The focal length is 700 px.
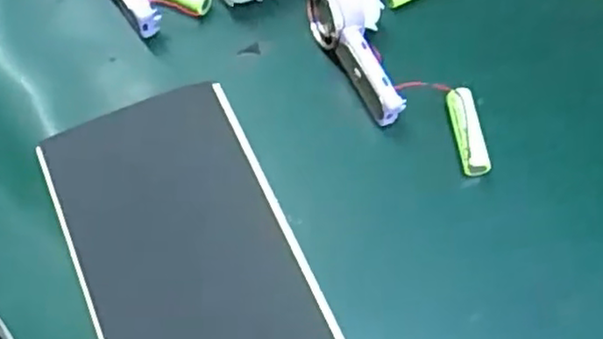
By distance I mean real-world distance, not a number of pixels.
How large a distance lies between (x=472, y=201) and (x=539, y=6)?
14.6 cm

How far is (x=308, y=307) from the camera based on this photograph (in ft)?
1.135

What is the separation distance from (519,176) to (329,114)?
0.377ft

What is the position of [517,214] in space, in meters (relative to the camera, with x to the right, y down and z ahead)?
(0.116, 0.024, 0.372)

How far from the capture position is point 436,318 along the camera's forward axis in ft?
1.155

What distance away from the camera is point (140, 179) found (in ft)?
1.249

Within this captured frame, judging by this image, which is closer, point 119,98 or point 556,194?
point 556,194

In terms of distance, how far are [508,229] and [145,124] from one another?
20.9 cm

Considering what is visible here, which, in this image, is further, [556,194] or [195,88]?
[195,88]

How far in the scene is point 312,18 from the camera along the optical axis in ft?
1.399

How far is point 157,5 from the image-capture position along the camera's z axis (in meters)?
0.437

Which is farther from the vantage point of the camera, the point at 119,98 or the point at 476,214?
the point at 119,98

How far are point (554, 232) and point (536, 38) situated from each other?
131 millimetres

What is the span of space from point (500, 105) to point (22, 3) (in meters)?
0.318

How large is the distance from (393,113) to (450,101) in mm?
35

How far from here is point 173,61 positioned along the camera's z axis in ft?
1.421

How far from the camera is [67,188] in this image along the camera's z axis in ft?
1.253

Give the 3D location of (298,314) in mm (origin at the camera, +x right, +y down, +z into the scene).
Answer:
(-1, 71, 346)

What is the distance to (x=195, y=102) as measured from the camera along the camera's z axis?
41.0cm

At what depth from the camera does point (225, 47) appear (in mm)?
435

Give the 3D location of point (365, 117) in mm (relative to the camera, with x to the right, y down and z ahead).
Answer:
(37, -30, 410)
